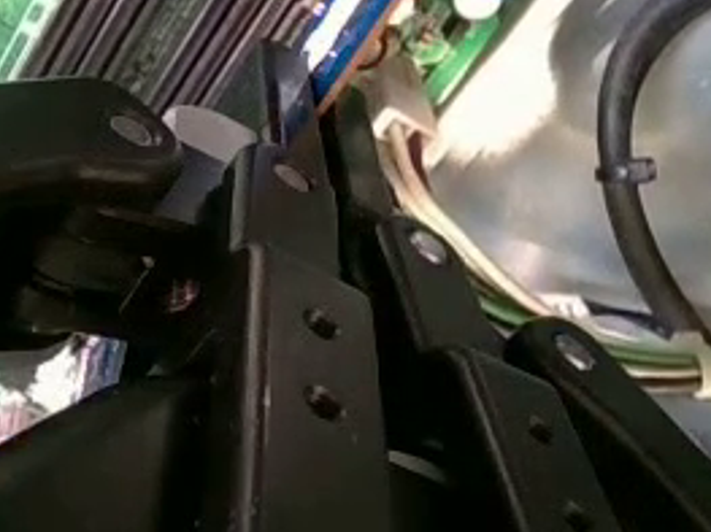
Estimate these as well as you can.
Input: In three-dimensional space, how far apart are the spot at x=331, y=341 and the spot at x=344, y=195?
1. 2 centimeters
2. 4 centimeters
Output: 2
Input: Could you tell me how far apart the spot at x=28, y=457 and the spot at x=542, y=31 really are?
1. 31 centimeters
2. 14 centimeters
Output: 2
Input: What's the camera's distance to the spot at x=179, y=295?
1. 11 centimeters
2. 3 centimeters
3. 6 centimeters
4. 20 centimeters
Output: 1
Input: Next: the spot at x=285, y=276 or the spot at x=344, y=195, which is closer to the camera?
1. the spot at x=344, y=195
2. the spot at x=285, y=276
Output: 2
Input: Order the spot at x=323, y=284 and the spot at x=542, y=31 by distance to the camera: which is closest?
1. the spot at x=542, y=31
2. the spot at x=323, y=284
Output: 2
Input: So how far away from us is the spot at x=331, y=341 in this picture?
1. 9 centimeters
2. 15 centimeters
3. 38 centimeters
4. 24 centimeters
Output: 1
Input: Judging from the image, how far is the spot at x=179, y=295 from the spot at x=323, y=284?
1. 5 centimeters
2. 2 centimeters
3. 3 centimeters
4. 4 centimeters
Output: 2
